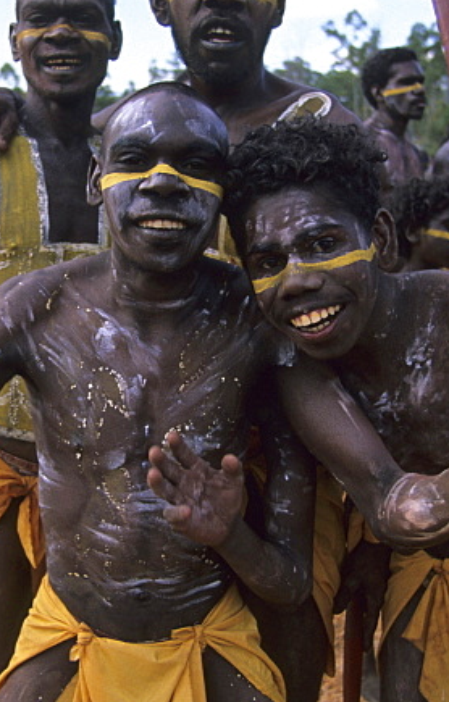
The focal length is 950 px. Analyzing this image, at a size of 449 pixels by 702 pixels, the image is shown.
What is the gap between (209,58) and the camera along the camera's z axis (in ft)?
8.60

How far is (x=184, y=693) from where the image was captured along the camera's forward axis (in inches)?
84.6

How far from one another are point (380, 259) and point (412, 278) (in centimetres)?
9

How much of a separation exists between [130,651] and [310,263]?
0.97m

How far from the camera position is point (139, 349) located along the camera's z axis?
2.20 metres

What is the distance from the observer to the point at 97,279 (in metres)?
2.28

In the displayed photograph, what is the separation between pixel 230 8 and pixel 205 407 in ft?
3.73

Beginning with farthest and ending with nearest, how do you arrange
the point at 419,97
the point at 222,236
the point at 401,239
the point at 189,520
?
the point at 419,97 > the point at 401,239 > the point at 222,236 > the point at 189,520

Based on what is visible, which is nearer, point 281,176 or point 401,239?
point 281,176

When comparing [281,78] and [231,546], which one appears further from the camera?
[281,78]

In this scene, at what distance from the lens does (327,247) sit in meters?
2.08

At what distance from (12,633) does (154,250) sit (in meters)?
1.29

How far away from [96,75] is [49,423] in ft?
3.60

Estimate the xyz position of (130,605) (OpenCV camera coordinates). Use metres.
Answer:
(-0.22, 0.60, 2.22)

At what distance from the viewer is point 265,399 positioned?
7.59 ft

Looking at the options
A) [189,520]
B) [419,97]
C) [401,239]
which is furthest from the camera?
[419,97]

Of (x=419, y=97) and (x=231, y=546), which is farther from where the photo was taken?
(x=419, y=97)

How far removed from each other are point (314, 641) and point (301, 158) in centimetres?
124

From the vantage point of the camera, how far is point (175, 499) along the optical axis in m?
1.93

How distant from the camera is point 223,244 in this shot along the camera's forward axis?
260 cm

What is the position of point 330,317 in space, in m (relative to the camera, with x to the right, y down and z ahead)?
(0.23, -0.07, 2.07)

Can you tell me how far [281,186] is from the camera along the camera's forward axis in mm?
2099

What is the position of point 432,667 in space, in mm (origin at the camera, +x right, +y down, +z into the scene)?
(501, 767, 2331)
